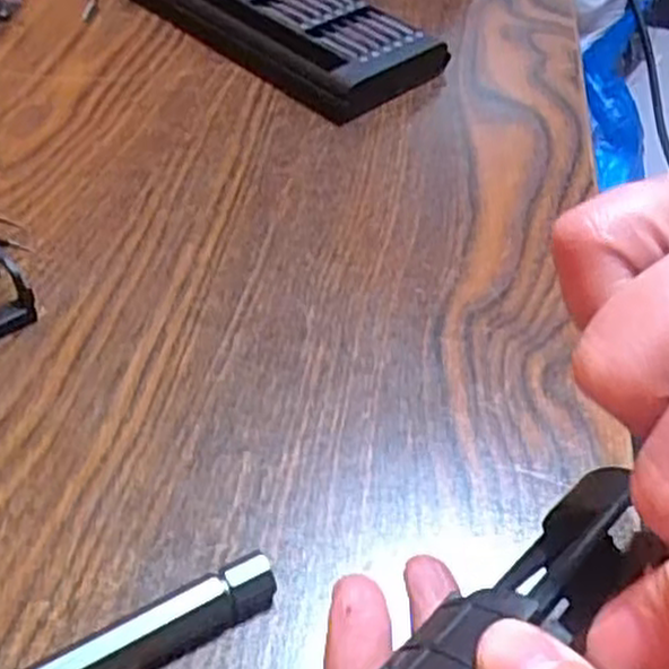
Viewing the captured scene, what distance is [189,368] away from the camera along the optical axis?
0.808ft

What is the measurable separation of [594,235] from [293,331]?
0.130m

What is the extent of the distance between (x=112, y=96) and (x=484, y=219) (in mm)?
155

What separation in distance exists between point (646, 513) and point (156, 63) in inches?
11.50

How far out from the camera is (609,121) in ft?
4.062

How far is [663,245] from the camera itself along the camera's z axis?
0.463 ft

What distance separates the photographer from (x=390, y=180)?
31.3cm

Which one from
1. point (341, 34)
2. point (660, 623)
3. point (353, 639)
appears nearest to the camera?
point (660, 623)

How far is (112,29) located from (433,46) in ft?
0.459

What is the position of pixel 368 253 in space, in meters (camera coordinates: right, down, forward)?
(0.011, -0.027, 0.284)

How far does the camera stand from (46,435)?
228mm

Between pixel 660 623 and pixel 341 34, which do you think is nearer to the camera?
pixel 660 623

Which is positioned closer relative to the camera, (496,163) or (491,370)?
(491,370)

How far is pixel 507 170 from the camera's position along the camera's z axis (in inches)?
12.62

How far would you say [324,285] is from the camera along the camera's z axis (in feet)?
0.896

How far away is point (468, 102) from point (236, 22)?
0.348 ft

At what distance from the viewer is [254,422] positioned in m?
0.235

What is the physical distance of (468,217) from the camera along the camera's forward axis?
29.9 cm

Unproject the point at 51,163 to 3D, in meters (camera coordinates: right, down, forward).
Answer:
(-0.100, -0.061, 0.305)

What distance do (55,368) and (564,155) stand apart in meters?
0.204

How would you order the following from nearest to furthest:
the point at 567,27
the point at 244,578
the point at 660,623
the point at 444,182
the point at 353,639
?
the point at 660,623, the point at 353,639, the point at 244,578, the point at 444,182, the point at 567,27

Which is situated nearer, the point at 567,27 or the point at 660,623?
the point at 660,623

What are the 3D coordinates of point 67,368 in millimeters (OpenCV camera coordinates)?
(-74, 9, 243)
